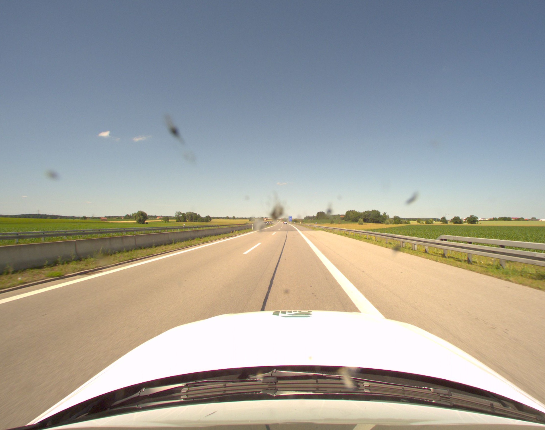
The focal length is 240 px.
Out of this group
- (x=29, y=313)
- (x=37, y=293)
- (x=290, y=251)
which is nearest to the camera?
(x=29, y=313)

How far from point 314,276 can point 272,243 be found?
35.4 ft

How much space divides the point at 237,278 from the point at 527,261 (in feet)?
24.3

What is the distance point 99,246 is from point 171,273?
5.40 metres

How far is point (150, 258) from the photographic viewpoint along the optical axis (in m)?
11.8

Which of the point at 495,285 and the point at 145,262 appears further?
the point at 145,262

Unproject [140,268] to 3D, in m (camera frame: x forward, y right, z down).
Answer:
(8.85, -4.64, 1.90)

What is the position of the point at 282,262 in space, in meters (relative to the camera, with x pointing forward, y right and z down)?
(9.16, 0.42, 1.80)

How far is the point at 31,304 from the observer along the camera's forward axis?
503 centimetres

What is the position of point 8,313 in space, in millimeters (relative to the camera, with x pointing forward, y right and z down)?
(4552, -4634, 1722)

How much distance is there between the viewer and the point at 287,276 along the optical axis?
6.68m

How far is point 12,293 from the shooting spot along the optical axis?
5.97m

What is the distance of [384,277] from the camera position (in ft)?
20.5

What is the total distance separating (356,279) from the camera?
20.3ft

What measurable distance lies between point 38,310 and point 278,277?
488cm

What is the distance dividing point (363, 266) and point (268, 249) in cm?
686

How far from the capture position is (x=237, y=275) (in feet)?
22.9

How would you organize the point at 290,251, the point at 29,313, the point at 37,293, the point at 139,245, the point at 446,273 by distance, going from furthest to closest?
the point at 139,245 > the point at 290,251 > the point at 446,273 > the point at 37,293 > the point at 29,313

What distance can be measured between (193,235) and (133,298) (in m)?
16.2

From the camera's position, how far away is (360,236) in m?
22.4

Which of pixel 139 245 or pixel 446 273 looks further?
pixel 139 245

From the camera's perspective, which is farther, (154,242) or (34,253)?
(154,242)

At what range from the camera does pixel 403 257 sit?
9.35m
